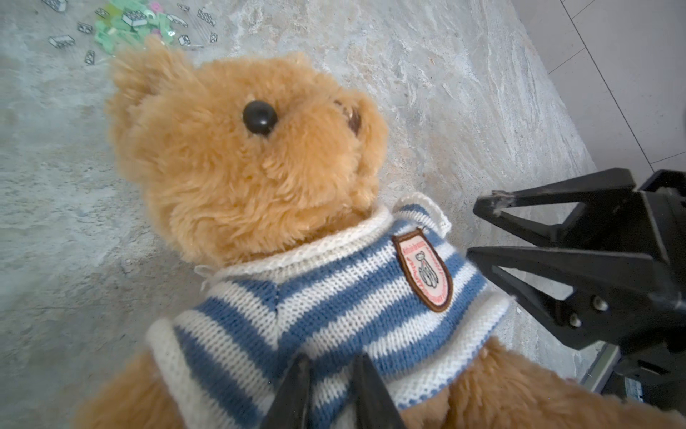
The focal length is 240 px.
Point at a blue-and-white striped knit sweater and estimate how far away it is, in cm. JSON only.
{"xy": [327, 300], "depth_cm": 8.9}
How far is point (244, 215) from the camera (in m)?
0.091
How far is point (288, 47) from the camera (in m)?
0.226
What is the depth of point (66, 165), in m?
0.138
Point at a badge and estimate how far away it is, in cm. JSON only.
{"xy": [427, 274], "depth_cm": 10.8}
